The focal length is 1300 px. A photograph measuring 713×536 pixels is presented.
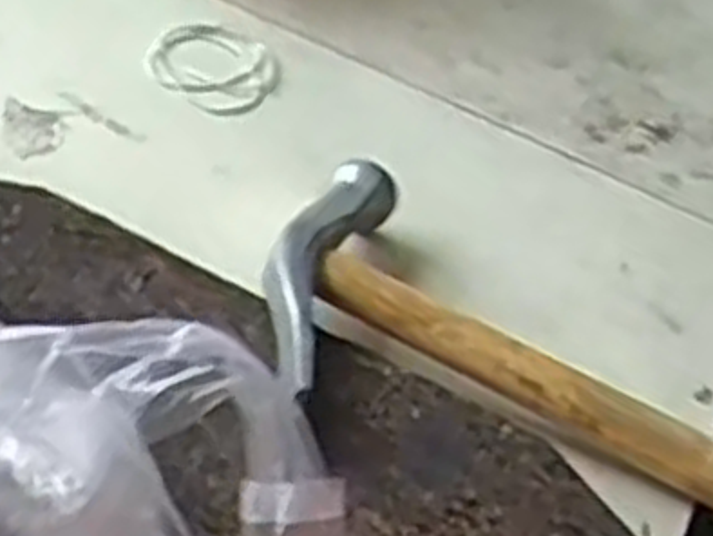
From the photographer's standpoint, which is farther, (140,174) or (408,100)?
(408,100)

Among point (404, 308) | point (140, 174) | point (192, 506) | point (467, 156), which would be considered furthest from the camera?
point (467, 156)

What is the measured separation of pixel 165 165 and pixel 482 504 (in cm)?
20.8

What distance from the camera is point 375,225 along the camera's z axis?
54.6 cm

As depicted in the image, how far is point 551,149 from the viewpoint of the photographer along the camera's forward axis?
0.64 m

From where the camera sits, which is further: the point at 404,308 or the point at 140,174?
the point at 140,174

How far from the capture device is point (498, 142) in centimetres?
63.0

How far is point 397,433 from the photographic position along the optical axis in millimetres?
456

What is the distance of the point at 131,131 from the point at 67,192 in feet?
0.21

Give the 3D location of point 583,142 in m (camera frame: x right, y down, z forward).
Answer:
(0.112, -0.062, 0.651)

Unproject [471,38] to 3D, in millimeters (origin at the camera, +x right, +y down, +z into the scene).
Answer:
(61, -122, 691)

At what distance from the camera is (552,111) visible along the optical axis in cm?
65.8

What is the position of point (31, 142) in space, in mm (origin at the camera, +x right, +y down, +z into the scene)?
(-138, -54, 544)

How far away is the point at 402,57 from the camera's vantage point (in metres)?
0.66

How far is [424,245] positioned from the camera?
1.807ft

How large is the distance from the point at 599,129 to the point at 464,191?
11.2 cm

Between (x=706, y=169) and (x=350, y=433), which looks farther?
(x=706, y=169)

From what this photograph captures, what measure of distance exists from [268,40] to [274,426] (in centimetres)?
32.3

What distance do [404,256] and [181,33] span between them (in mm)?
164

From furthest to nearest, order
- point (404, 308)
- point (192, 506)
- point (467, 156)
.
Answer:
point (467, 156) > point (404, 308) > point (192, 506)

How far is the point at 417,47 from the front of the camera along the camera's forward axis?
671mm

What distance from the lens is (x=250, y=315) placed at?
0.48 meters

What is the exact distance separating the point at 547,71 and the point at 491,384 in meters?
0.25
